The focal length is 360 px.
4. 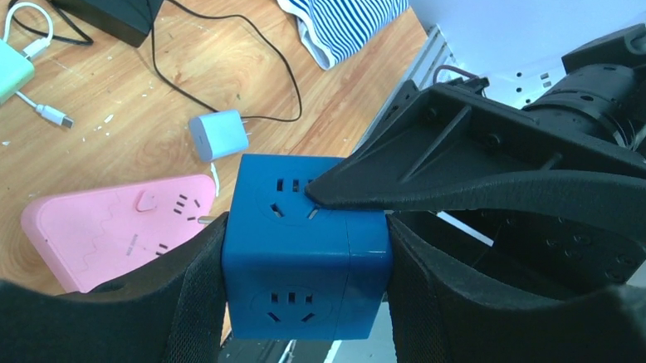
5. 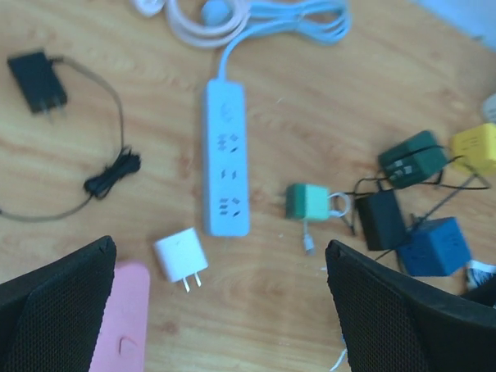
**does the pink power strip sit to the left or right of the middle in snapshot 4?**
Left

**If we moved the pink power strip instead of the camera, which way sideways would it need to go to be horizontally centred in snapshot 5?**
Right

